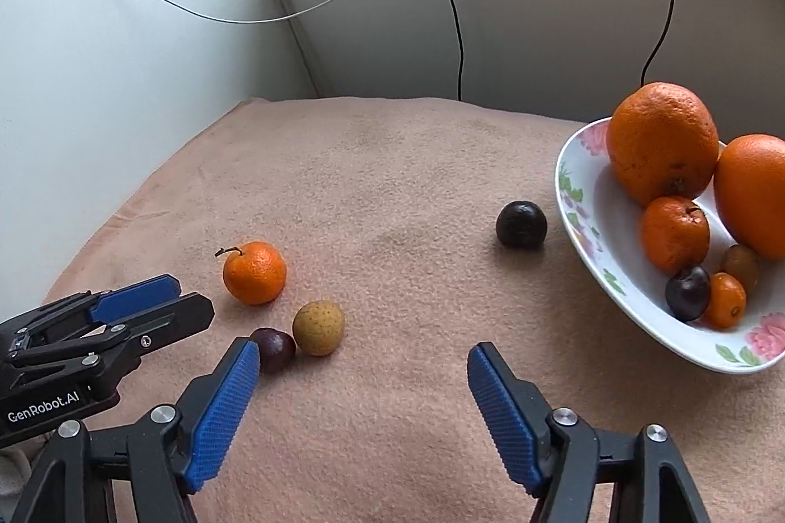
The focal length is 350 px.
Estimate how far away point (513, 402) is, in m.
0.08
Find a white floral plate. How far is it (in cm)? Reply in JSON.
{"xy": [602, 217], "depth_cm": 15.1}
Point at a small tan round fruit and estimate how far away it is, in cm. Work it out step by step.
Pixel: (318, 327)
Opposite edges: (318, 301), (318, 356)
Size in the image = 356 - 301 = 55 px
True size ≈ 2.6 cm
Depth = focal length · true size / size in the image = 350 · 2.6 / 55 = 16.5 cm
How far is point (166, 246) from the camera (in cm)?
26.8
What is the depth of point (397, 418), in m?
0.13
